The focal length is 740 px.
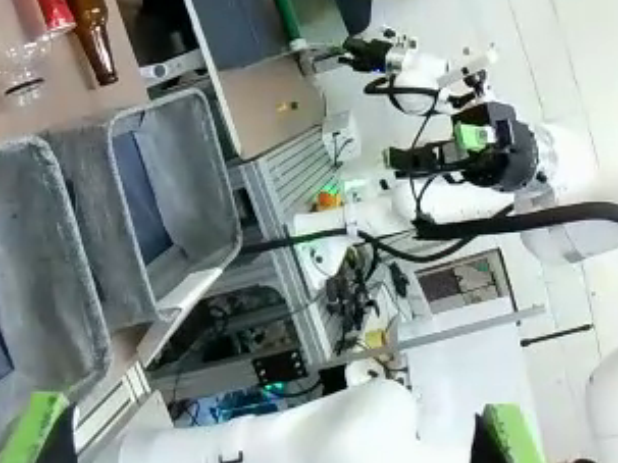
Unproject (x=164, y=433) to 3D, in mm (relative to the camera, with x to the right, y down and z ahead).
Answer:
(-195, 278, 976)

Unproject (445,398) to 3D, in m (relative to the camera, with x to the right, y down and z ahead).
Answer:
(0.410, 0.491, 2.132)

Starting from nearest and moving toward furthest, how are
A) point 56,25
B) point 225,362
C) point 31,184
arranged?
point 31,184 → point 56,25 → point 225,362

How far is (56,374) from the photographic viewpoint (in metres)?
0.627

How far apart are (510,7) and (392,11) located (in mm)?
530

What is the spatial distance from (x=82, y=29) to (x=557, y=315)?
9.125ft

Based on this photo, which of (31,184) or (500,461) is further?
(31,184)

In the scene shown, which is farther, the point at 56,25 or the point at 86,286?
the point at 56,25

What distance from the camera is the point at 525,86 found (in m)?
3.144

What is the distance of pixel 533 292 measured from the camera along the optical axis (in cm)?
319.7

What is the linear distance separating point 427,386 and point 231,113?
0.967 meters

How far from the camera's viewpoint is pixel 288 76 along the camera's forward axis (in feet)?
8.367

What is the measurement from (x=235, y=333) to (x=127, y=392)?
4.354ft

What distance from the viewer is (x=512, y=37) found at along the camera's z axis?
309.7cm

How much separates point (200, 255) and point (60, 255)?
375 millimetres

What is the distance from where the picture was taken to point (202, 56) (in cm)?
198.7

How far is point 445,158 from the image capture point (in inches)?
30.85

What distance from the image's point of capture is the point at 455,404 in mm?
2132

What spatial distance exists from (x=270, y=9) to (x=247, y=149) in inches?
16.90

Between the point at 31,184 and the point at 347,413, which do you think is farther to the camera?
the point at 347,413

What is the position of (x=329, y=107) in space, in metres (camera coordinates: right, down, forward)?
(0.091, -0.521, 3.083)

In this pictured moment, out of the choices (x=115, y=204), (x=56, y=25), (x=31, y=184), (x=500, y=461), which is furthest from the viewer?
(x=56, y=25)

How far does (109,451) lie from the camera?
0.935 metres
